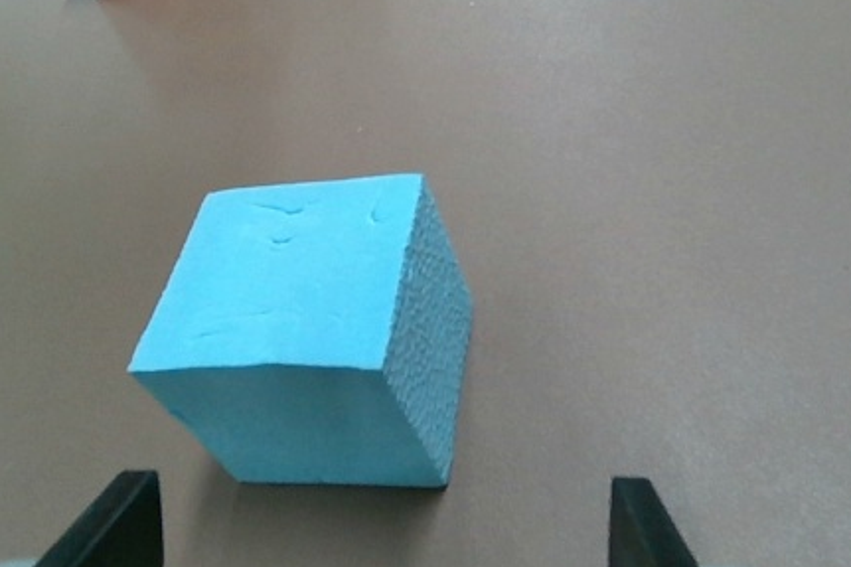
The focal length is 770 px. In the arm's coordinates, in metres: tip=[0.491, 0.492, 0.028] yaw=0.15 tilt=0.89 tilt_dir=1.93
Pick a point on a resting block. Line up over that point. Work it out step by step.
Resting block: pixel (305, 340)
Going straight down, the gripper lands at: (436, 550)
Error right in the picture ≈ -0.014 m
Error up in the picture ≈ 0.026 m
Picture right, in the arm's axes = (cos(yaw), sin(yaw)) = (cos(0.15), sin(0.15)) = (0.989, 0.149)
Picture up, in the arm's axes = (-sin(yaw), cos(yaw)) = (-0.149, 0.989)
Move = error right × picture right + error up × picture up = -0.014 × (0.989, 0.149) + 0.026 × (-0.149, 0.989) = (-0.018, 0.024) m
Target = tip + move = (0.491, 0.492) + (-0.018, 0.024) = (0.473, 0.516) m
Length of the move = √((-0.018)² + 0.024²) = 0.030 m
Lined up already (within 0.02 m)? 0.030 ≥ 0.02, so no
